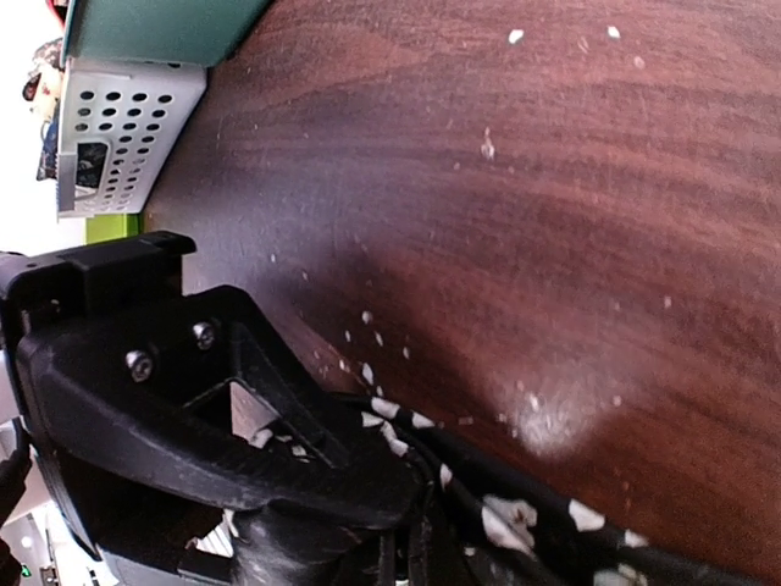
- horizontal and vertical fingertip correction for the white basket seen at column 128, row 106 (millimeters; count left and down as positive): 153, -108
- the white basket approach depth from the gripper tips (millimeters): 146
